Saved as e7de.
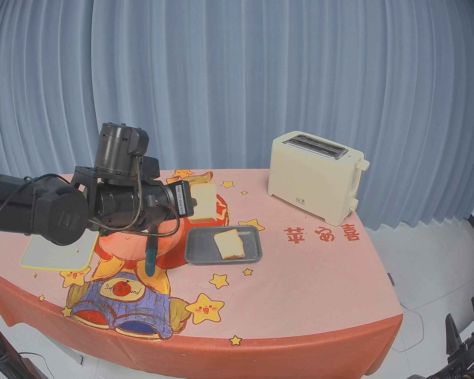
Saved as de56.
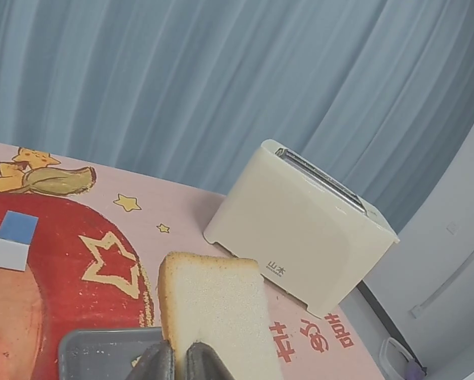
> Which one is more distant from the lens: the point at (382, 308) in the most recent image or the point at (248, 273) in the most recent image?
The point at (382, 308) in the most recent image.
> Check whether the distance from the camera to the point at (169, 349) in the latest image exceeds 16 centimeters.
No.
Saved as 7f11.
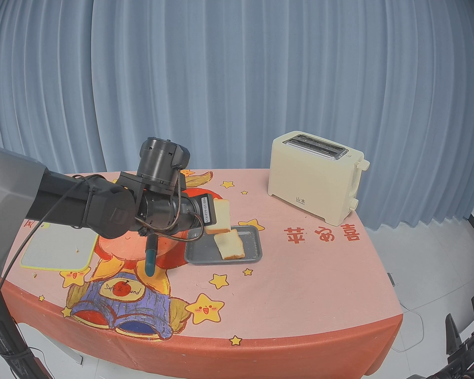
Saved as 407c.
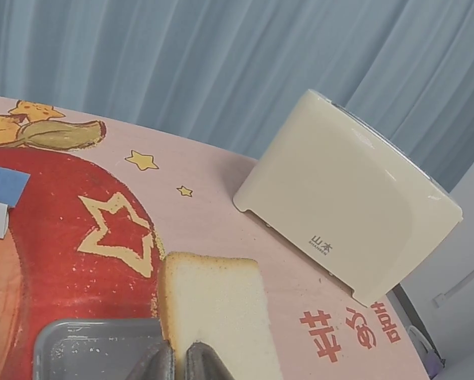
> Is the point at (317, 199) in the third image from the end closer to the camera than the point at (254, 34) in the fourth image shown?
Yes.
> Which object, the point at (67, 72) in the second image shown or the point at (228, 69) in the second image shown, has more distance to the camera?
The point at (228, 69) in the second image shown.
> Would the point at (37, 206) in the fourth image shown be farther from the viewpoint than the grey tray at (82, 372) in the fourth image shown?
Yes.
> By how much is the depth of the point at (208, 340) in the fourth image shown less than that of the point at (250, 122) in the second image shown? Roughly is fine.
100 centimeters.
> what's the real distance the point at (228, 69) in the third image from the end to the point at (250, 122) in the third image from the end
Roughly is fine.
24 centimeters.
